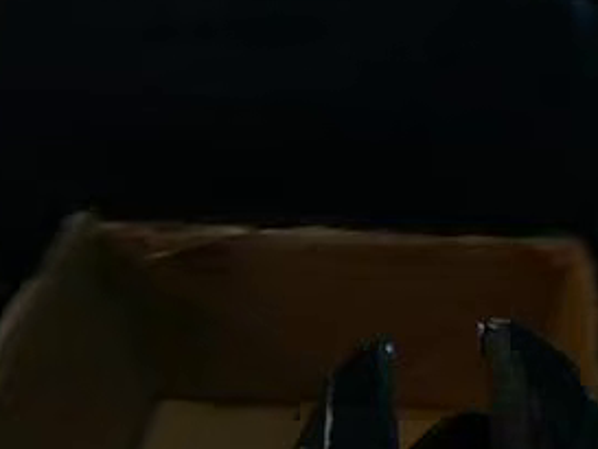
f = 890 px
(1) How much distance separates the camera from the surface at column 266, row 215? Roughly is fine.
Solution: 53 cm
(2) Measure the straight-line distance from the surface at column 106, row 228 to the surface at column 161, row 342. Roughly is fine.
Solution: 9 cm
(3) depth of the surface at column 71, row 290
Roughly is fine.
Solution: 54 cm
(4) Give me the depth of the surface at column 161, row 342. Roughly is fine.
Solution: 58 cm
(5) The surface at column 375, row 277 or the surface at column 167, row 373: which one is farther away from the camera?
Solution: the surface at column 167, row 373
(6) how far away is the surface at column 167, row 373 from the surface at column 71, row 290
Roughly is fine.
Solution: 9 cm
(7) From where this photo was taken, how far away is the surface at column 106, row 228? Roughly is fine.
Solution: 53 cm
